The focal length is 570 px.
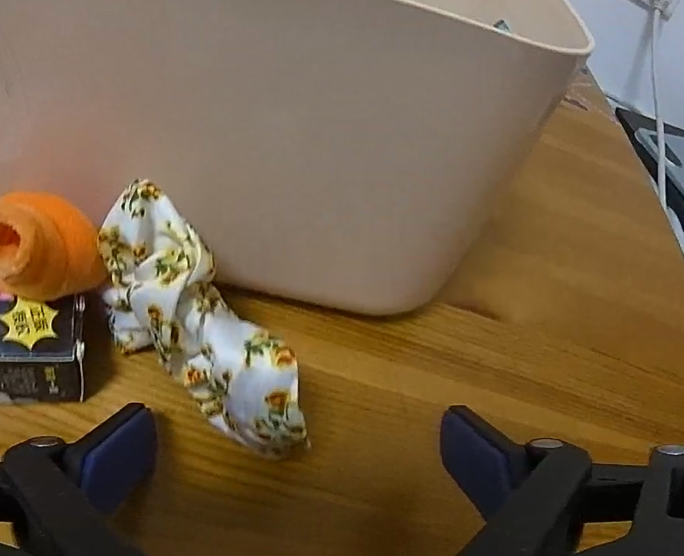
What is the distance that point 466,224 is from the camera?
6.60 inches

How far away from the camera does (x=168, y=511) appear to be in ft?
0.46

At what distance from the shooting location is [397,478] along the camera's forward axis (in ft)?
0.55

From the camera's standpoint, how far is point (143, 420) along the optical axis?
0.419ft

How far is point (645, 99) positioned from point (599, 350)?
0.53m

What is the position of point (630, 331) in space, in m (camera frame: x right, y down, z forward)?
(0.138, 0.025, 0.248)

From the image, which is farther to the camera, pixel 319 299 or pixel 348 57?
pixel 319 299

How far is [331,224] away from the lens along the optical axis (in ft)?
0.54

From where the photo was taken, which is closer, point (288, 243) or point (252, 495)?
point (252, 495)

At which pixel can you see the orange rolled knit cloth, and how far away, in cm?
(33, 246), 12.7 cm

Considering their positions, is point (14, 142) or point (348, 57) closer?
point (348, 57)

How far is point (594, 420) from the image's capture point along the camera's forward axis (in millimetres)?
204

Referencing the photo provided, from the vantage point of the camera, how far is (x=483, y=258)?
0.25 m

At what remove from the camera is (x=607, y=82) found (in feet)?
1.99

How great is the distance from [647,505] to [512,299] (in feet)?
0.57

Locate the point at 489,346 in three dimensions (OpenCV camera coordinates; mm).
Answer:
(57, 26, 216)

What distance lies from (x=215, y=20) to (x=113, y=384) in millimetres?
109

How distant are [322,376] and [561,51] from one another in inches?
4.81
